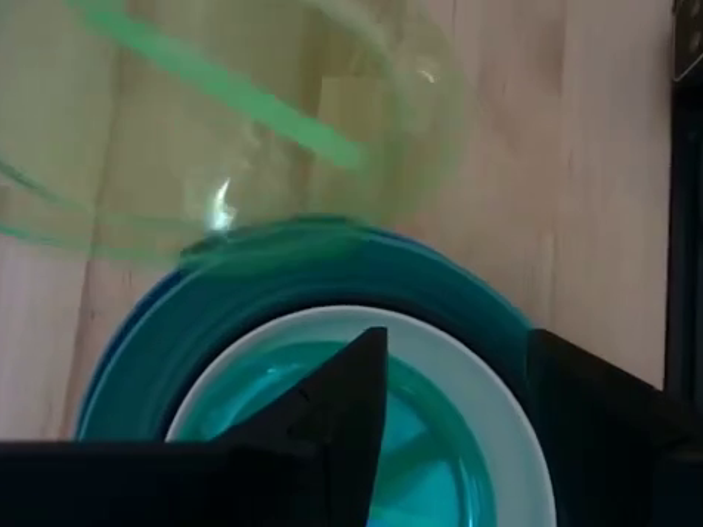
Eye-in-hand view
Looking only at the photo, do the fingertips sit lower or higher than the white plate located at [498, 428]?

Higher.

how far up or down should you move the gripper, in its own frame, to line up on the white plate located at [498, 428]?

Down by 85mm.

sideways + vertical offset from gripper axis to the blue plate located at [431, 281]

Left by 5mm and down by 27mm.

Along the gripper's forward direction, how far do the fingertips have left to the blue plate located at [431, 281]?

115mm.

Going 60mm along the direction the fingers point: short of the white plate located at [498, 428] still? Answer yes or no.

Yes.

